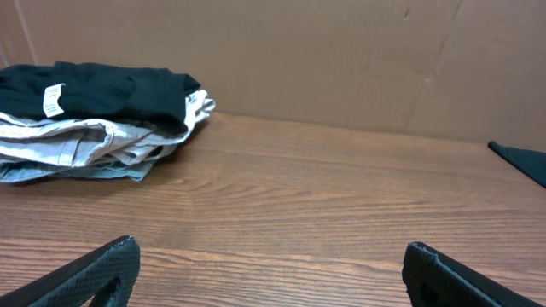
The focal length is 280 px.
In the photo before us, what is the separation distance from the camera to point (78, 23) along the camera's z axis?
51.4cm

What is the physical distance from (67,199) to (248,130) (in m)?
0.317

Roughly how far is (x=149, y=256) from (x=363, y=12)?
0.531m

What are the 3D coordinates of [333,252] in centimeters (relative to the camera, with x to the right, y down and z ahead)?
(6.8, 11.4, 31.9)

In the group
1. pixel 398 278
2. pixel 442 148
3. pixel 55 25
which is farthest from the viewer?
pixel 442 148

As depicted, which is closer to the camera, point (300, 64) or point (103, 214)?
point (103, 214)

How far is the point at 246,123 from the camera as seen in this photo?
58.8cm

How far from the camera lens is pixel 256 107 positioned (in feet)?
2.021

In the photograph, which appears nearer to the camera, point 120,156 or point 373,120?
point 120,156

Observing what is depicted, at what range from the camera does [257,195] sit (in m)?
0.388

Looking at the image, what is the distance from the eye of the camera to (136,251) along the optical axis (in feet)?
0.310

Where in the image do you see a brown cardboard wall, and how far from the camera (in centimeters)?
(342, 59), 56.4 centimeters

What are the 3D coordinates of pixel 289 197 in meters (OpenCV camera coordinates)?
(0.022, 0.061, 0.394)

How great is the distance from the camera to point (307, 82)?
58.8 cm

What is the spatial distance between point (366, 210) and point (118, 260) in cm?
36.1

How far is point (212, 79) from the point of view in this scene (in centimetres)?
57.8

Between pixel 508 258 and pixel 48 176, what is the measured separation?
602 mm

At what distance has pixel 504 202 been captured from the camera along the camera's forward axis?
1.514 feet
